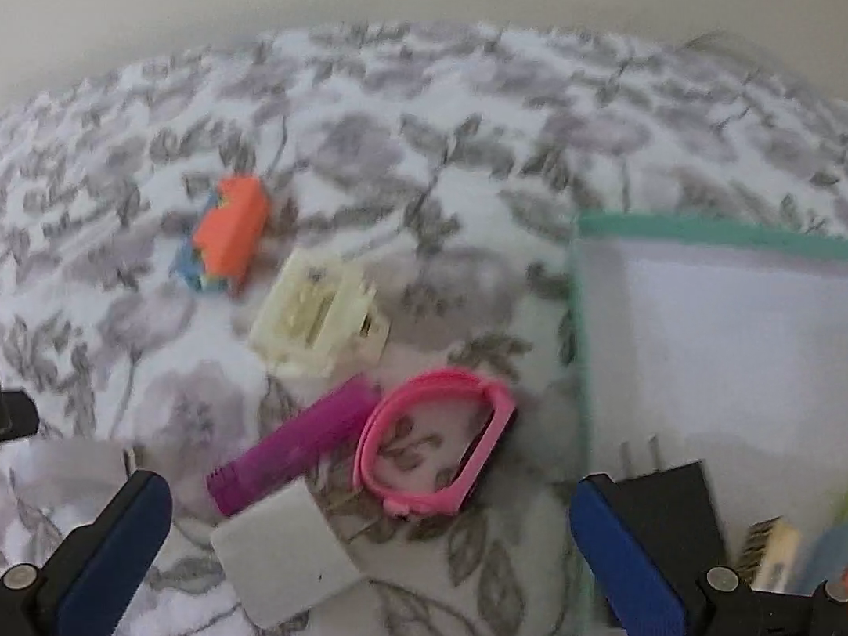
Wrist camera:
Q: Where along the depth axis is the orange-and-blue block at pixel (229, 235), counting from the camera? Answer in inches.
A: It's 9.4 inches away.
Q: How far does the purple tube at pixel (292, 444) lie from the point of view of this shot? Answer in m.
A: 0.189 metres, roughly.
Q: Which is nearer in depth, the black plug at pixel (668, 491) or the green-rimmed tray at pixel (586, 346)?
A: The closer one is the black plug.
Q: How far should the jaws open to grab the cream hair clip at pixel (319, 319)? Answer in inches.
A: Looks like 2.2 inches.
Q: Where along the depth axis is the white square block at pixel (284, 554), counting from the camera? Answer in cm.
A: About 15.0 centimetres from the camera.
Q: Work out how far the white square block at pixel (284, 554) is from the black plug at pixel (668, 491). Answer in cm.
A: They're about 13.1 centimetres apart.
